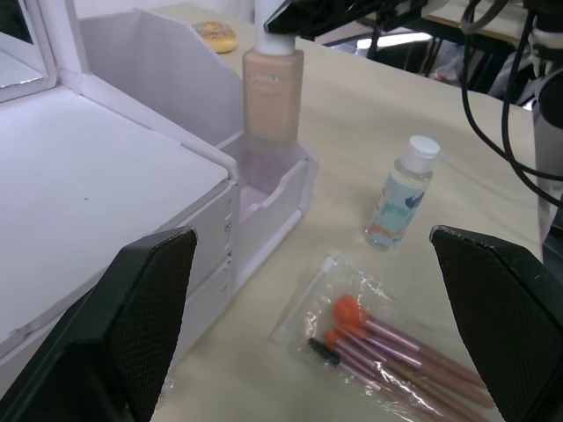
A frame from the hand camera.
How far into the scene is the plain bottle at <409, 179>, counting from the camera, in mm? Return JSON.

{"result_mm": 256}

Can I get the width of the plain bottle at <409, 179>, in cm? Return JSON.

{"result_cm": 2.9}

